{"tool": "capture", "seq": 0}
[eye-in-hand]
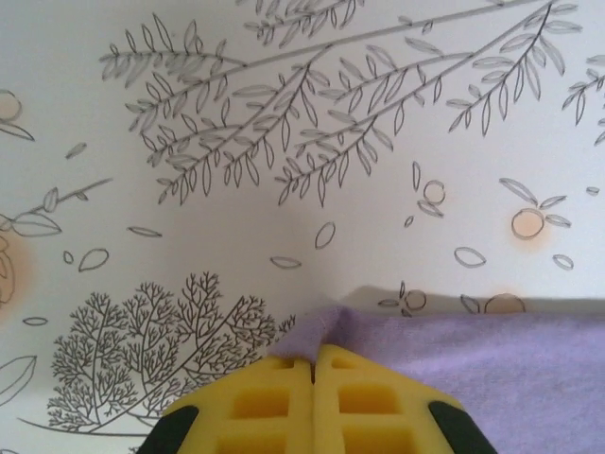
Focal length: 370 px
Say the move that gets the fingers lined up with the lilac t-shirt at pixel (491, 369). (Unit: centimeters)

5 to the right / 0 down

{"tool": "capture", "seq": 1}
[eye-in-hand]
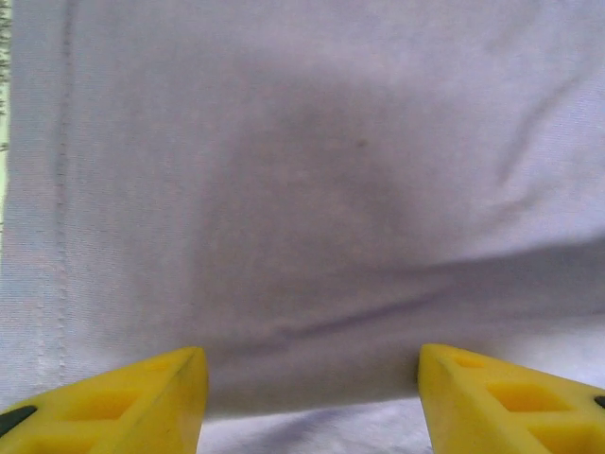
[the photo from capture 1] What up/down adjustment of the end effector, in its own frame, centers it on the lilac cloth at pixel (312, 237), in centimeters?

2 up

